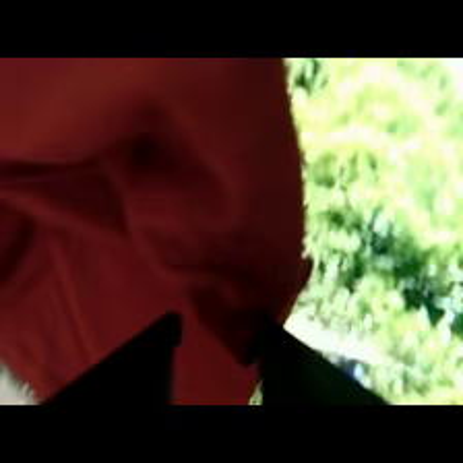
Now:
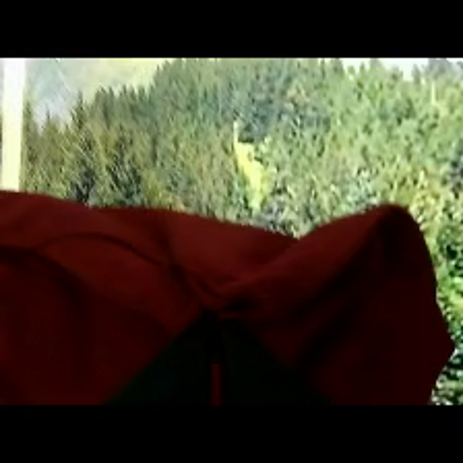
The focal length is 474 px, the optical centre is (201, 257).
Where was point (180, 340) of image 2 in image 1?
on the gripper
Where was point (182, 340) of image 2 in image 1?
on the gripper
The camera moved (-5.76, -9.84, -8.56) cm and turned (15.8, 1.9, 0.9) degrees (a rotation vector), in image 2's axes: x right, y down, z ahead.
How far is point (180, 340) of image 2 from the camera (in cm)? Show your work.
Same point in image 1: it moves with the camera, so can't triangulate
Depth by eye ≈ 13.7 cm
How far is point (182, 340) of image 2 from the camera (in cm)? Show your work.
Same point in image 1: it moves with the camera, so can't triangulate
Depth by eye ≈ 13.7 cm
